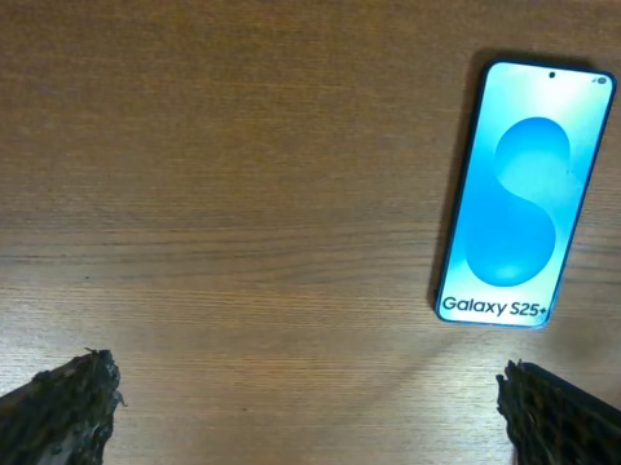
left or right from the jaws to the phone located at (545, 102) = right
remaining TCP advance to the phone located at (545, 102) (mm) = 170
